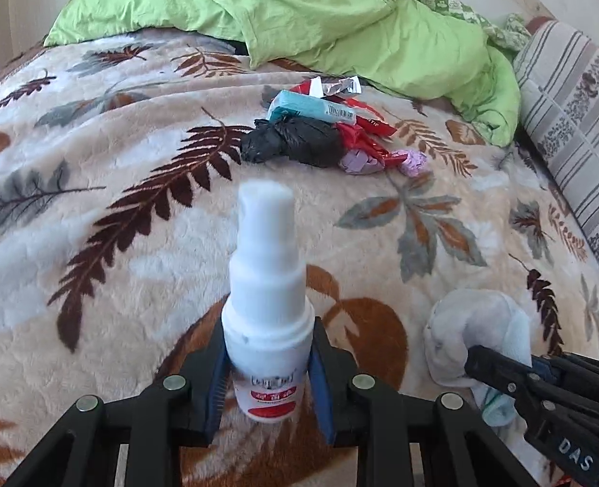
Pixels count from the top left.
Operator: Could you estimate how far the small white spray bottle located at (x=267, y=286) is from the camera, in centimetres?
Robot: 8.0 centimetres.
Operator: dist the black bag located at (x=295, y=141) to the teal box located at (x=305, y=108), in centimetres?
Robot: 4.0 centimetres.
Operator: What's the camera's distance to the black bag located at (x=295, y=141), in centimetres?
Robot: 22.0 centimetres.
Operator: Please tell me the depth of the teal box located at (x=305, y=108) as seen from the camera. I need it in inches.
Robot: 9.2 inches.
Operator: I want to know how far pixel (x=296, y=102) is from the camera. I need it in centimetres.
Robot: 23.1 centimetres.
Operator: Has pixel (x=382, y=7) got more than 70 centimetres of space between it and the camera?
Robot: No.
